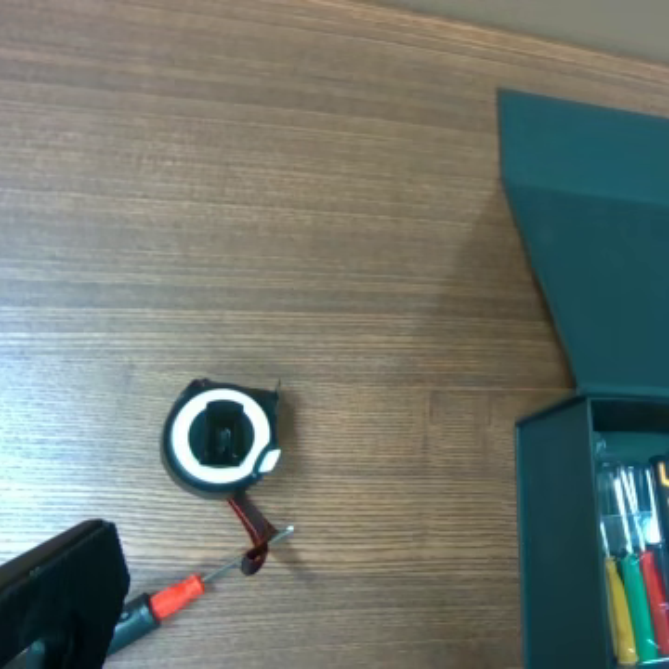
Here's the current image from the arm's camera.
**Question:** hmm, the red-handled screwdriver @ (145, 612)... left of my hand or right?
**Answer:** left

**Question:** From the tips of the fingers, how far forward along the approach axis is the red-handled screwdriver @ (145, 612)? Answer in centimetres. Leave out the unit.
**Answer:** 12.0

